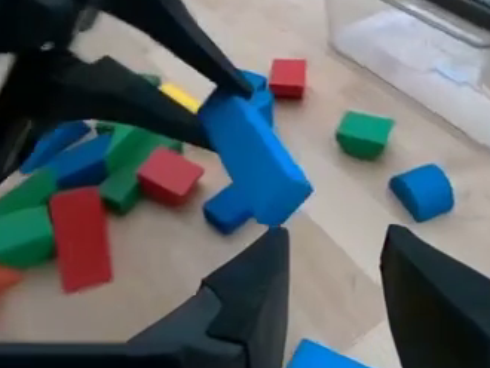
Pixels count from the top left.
Let's figure out how wide the blue block at pixel (422, 189) is. [mm]
Answer:
34 mm
Could you estimate how far the blue block at pixel (422, 189) is from the camera in mm?
Answer:
324 mm
